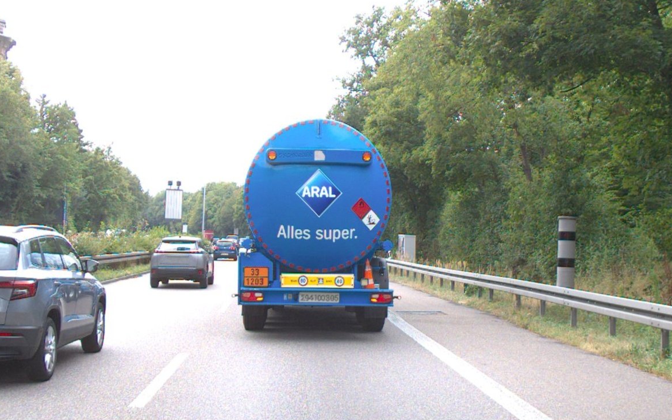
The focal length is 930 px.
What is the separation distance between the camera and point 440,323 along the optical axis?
713 inches

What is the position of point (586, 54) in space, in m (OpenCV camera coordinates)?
(5.22, -3.08, 19.65)

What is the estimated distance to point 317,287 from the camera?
13737mm

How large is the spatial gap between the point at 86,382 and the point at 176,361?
197 centimetres

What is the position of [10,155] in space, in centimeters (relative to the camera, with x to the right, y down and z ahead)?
(-2607, -417, 7362)

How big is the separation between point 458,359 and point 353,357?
1.43m

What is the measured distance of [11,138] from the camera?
74.0 metres

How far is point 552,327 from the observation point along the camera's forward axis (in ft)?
55.1

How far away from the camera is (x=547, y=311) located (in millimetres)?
18761

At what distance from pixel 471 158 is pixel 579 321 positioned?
845 inches

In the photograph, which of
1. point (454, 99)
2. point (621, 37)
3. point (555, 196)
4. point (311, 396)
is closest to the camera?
point (311, 396)

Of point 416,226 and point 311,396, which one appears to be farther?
point 416,226

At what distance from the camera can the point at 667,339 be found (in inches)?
501

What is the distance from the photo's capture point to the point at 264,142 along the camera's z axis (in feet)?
46.4

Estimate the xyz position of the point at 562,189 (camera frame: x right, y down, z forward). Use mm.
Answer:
(6675, -562, 27630)

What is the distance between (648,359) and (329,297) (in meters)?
4.51

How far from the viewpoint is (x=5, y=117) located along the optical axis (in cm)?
7583

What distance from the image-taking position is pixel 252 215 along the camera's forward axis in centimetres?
1399

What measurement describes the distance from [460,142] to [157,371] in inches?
1079

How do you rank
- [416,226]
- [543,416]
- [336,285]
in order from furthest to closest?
[416,226]
[336,285]
[543,416]

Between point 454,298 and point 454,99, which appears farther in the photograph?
point 454,99

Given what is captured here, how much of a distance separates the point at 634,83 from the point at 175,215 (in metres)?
49.9

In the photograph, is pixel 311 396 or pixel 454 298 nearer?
pixel 311 396
